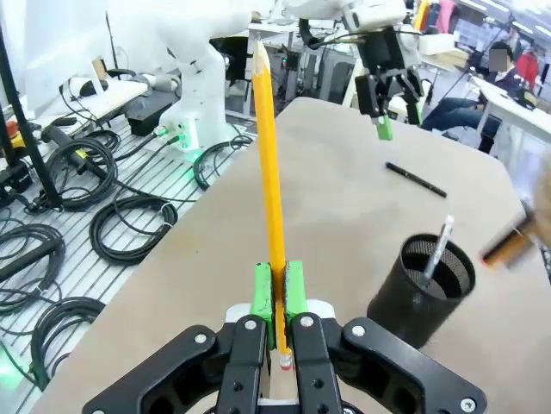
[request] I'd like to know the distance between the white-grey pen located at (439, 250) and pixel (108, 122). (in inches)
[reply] approximately 37.2 in
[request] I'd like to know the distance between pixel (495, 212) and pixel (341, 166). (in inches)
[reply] approximately 12.5 in
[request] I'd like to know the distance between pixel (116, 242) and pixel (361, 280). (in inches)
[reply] approximately 17.0 in
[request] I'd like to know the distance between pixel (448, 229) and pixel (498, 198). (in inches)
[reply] approximately 15.9 in
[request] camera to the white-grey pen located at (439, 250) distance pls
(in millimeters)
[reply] approximately 273 mm
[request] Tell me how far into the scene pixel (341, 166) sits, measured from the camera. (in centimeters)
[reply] approximately 54.1 cm
